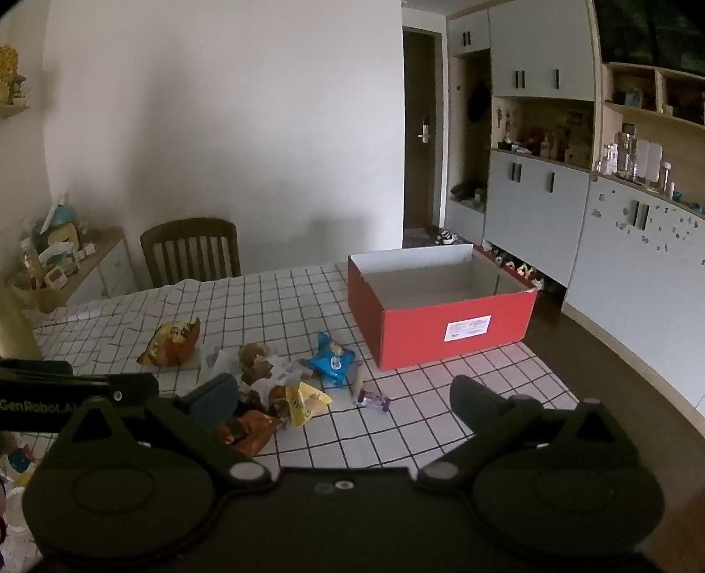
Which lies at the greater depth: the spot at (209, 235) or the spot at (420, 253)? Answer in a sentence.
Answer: Ranking the spot at (209, 235) and the spot at (420, 253) by depth, the farther comes out as the spot at (209, 235).
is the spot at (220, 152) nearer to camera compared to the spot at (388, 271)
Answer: No.
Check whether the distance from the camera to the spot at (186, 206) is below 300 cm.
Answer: Yes.
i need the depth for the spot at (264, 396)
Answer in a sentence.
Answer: From where the picture was taken, the spot at (264, 396) is about 42.1 cm away.
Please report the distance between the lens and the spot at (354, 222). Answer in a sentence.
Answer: From the lens, the spot at (354, 222) is about 146.9 cm away.
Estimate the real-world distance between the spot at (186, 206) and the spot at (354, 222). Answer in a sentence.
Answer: Measured point to point, the spot at (186, 206) and the spot at (354, 222) are 74.5 cm apart.
